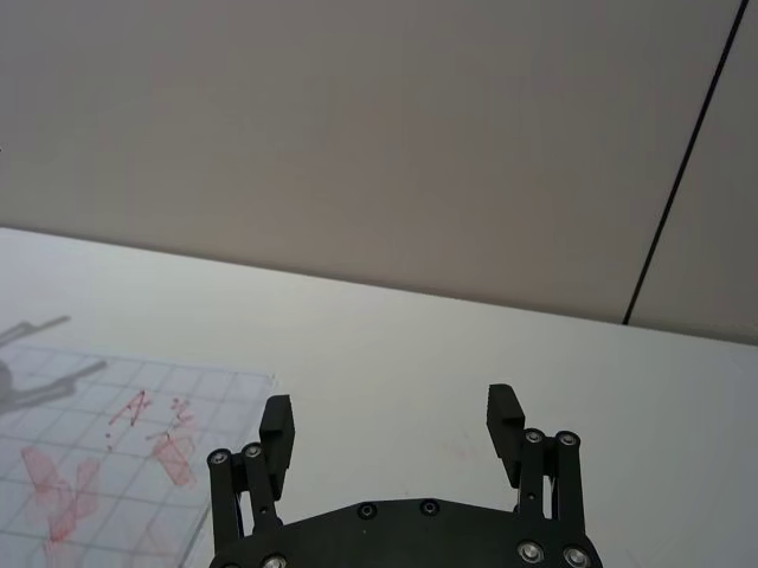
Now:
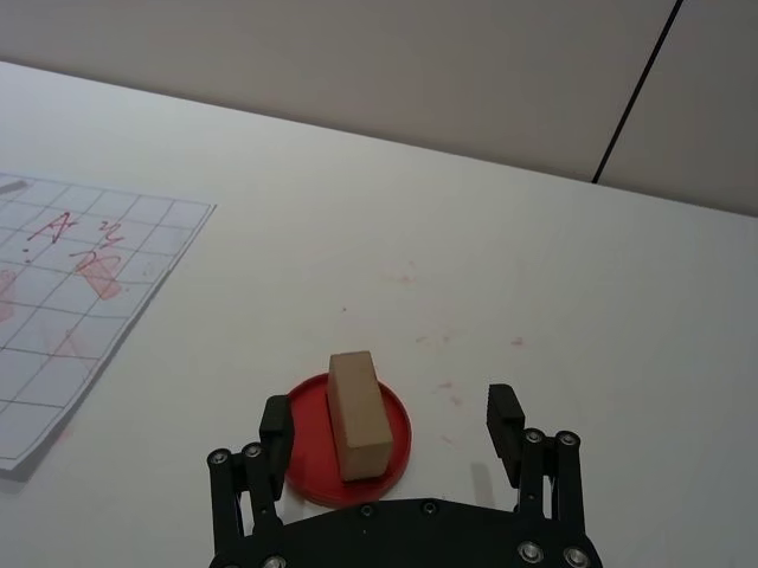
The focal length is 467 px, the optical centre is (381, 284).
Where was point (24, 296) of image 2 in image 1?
[107, 486]
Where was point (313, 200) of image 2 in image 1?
[362, 364]
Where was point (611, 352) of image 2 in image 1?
[673, 520]
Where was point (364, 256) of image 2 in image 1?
[415, 422]
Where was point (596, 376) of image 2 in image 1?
[662, 552]
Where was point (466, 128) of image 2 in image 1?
[497, 280]
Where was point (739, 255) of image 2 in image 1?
out of view
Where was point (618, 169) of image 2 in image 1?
[646, 309]
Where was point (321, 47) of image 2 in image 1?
[362, 221]
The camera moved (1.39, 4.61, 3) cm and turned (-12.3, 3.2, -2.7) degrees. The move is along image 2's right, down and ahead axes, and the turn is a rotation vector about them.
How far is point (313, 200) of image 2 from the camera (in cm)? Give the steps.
Same point in image 1: (362, 364)
Lens distortion: small
With the camera's turn undone = (362, 364) rotated by (12.3, -3.2, 2.7) degrees = (335, 262)
Shift in y = 262 − 200 = 62 px
Pixels from centre = 262 − 284 = -22 px
Depth = (focal length × move down − pixels from centre × move ahead) / shift = (467 × 4.61 − (-22) × 3) / 62 = (2152.87 − (-66)) / 62 = 2218.87 / 62 = 35.8 cm
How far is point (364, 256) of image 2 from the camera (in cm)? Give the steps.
Same point in image 1: (415, 422)
Lens distortion: small
With the camera's turn undone = (415, 422) rotated by (12.3, -3.2, 2.7) degrees = (384, 319)
Shift in y = 319 − 256 = 63 px
Pixels from centre = 319 − 284 = 35 px
Depth = (focal length × move down − pixels from centre × move ahead) / shift = (467 × 4.61 − 35 × 3) / 63 = (2152.87 − 105) / 63 = 2047.87 / 63 = 32.5 cm
